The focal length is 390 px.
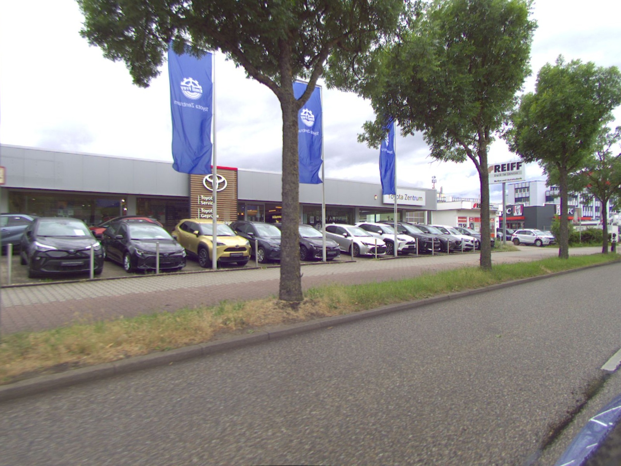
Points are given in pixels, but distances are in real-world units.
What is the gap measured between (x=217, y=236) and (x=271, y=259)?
327cm

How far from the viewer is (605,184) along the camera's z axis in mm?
22236

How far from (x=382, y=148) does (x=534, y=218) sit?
61.8m

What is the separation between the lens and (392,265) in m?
14.9

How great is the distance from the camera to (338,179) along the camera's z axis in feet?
78.6

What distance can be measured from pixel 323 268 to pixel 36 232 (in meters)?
8.97

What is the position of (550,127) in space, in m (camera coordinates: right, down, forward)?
(10.30, -4.37, 17.00)

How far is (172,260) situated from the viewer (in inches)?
459

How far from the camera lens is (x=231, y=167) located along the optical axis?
19199 mm

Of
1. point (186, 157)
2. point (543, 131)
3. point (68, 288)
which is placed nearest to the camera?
point (68, 288)

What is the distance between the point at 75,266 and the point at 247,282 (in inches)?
183

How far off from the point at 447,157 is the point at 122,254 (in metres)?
12.2

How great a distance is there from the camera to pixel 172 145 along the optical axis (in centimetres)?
1142

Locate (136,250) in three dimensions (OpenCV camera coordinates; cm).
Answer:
(-522, 50, 1131)

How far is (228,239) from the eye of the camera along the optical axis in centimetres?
1329

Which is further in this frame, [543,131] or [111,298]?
[543,131]

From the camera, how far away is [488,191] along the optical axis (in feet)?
39.4

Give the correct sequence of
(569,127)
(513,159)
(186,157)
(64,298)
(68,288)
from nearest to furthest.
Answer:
(64,298) → (68,288) → (186,157) → (569,127) → (513,159)

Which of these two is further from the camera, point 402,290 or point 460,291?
point 460,291

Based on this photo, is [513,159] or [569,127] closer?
[569,127]

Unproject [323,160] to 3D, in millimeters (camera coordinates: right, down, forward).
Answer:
(513, -2851, 15737)

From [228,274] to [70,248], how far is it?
13.9 feet

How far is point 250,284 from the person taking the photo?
9708 millimetres
